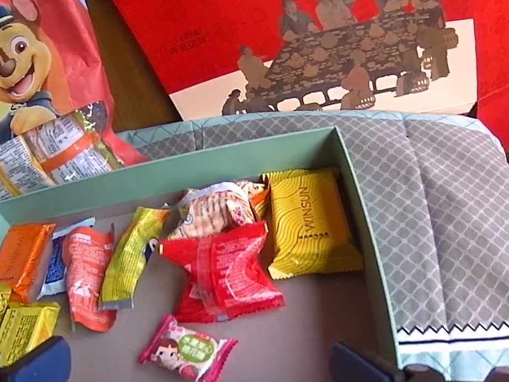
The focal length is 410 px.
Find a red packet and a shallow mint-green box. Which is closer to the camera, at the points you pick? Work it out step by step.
Red packet: pixel (227, 284), depth ≈ 27.7 cm
Shallow mint-green box: pixel (149, 181), depth ≈ 38.7 cm
Compare the depths: 27.7 < 38.7
Answer: red packet
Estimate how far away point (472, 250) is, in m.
0.261
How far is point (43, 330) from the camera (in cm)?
32.9
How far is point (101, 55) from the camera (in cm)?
40.5
